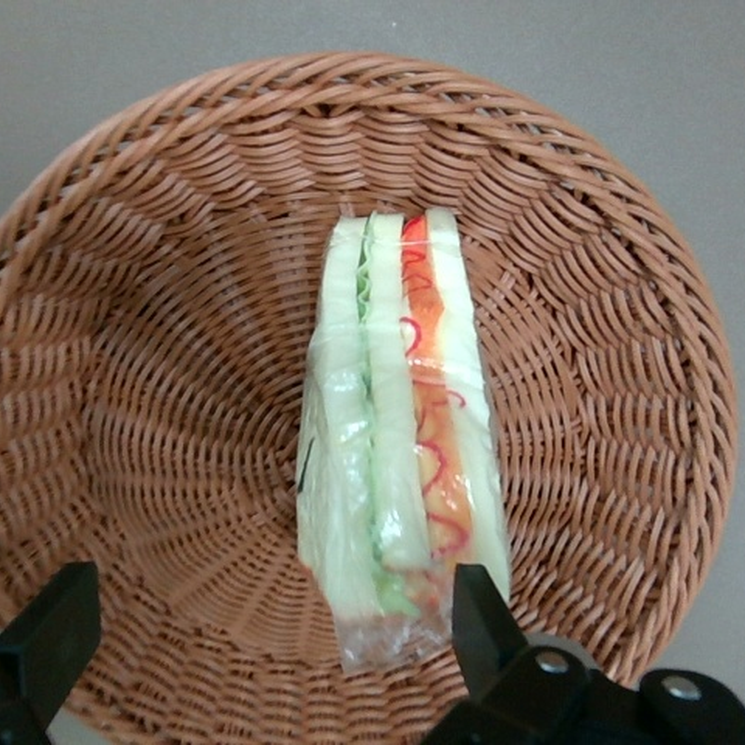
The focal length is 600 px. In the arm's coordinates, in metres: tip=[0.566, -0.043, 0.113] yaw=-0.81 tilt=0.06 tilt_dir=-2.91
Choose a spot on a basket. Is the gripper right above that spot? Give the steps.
Basket: pixel (123, 368)
Going straight down, the gripper lands at: (293, 504)
Error right in the picture ≈ -0.075 m
Error up in the picture ≈ 0.038 m
Picture right, in the arm's axes = (cos(yaw), sin(yaw)) = (cos(-0.81), sin(-0.81)) = (0.689, -0.724)
Picture up, in the arm's axes = (-sin(yaw), cos(yaw)) = (0.724, 0.689)
Move = error right × picture right + error up × picture up = -0.075 × (0.689, -0.724) + 0.038 × (0.724, 0.689) = (-0.024, 0.080) m
Target = tip + move = (0.566, -0.043) + (-0.024, 0.080) = (0.542, 0.037) m
Length of the move = √((-0.024)² + 0.080²) = 0.084 m
Lined up (within 0.02 m)? 0.084 ≥ 0.02, so no
